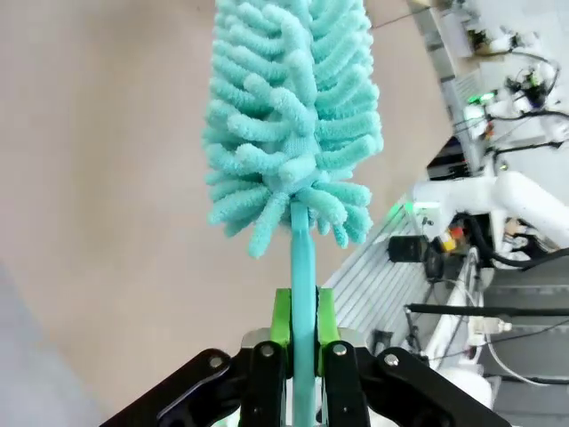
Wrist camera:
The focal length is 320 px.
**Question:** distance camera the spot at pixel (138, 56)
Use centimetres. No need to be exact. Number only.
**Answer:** 30

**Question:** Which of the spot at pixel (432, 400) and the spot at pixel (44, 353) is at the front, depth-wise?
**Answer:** spot at pixel (432, 400)

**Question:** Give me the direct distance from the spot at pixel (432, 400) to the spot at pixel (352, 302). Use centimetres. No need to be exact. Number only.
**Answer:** 72

